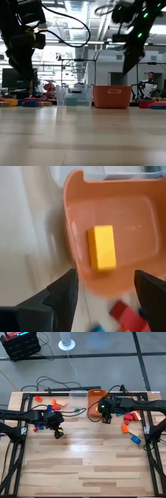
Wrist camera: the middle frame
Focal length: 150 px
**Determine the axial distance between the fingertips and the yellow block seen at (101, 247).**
11.2 cm

